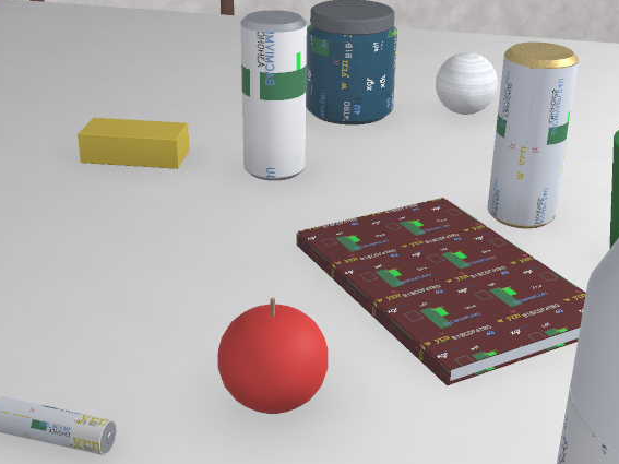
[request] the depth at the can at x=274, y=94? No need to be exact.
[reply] 75 cm.
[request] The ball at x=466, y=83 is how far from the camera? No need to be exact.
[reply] 90 cm.
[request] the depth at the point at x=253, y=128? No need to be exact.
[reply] 77 cm.
